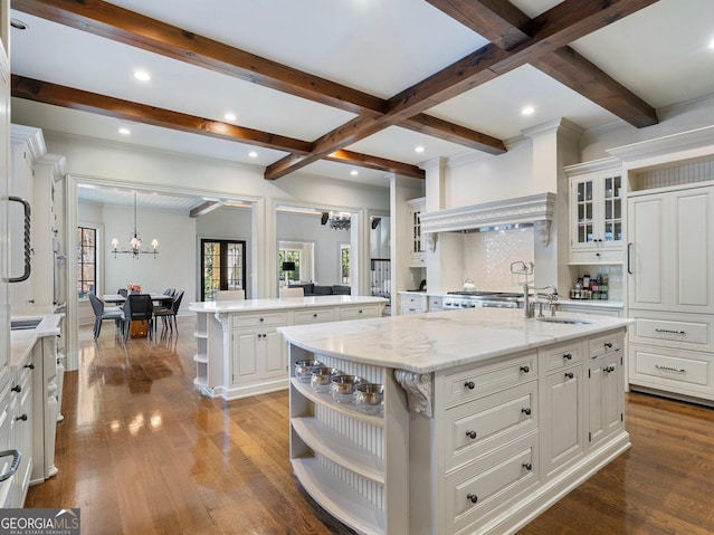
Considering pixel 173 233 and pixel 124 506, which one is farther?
pixel 173 233

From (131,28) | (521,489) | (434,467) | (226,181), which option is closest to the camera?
(434,467)

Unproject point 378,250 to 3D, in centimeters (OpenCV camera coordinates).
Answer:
(59, -46, 1076)

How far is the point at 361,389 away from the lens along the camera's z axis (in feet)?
6.20

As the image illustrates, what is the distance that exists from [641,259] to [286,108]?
3.81m

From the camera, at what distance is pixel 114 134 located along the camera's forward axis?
15.5ft

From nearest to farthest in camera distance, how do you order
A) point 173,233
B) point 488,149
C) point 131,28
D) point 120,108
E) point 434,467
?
1. point 434,467
2. point 131,28
3. point 120,108
4. point 488,149
5. point 173,233

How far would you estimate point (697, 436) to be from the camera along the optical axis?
9.25ft

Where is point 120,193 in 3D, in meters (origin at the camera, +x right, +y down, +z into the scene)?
(-5.02, -1.56, 8.26)

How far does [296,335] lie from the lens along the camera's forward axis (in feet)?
7.12

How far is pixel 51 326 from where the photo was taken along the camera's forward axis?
252cm

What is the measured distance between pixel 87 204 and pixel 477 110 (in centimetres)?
882

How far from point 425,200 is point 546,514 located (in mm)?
5085

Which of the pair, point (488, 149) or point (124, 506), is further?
point (488, 149)

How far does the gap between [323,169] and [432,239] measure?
2.15 meters

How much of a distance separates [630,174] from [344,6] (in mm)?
3277

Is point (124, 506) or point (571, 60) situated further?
point (571, 60)

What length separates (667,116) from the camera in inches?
159

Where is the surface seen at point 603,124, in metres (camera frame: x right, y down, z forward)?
(2.82, -1.64, 4.45)

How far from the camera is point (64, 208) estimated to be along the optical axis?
468 centimetres

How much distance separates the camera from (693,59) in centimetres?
311

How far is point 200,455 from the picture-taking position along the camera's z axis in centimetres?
259

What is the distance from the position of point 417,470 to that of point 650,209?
3537 millimetres
